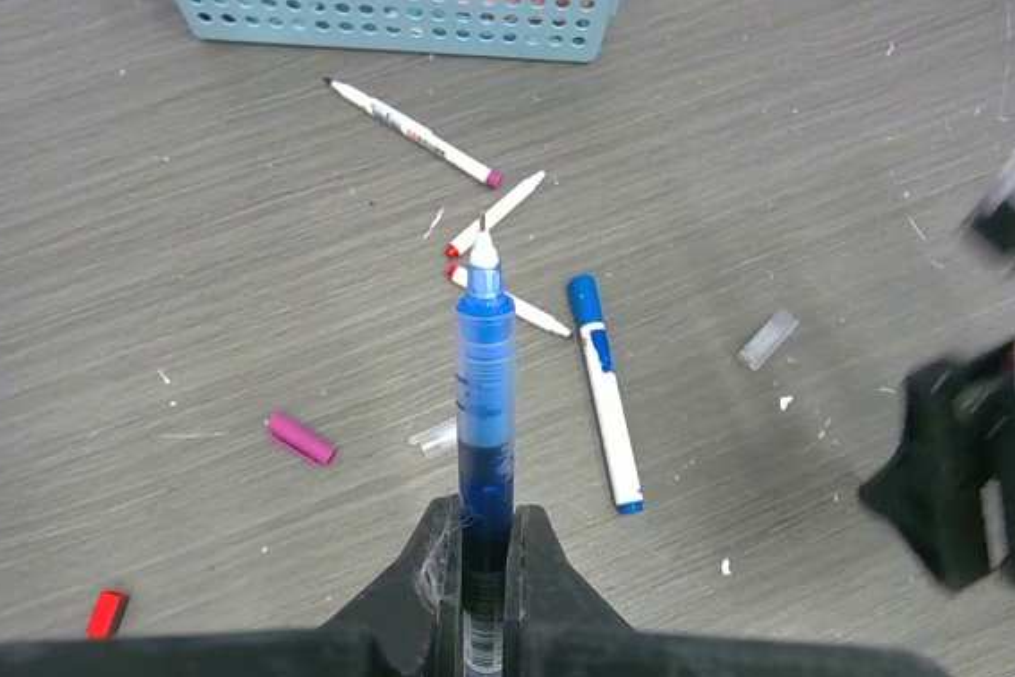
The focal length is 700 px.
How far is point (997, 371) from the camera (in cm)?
24.4
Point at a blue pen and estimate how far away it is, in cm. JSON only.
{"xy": [484, 364], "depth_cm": 10.5}
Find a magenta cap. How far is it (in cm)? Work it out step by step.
Pixel: (285, 428)
Edges: (269, 421), (332, 459)
Span in pixels = √((332 − 269)² + (459 − 421)²) = 74 px
Real span ≈ 4.2 cm
Distance = focal length × real span ÷ span in pixels = 700 × 4.2 ÷ 74 = 39.7 cm
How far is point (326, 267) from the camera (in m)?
0.428
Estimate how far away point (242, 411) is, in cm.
40.6
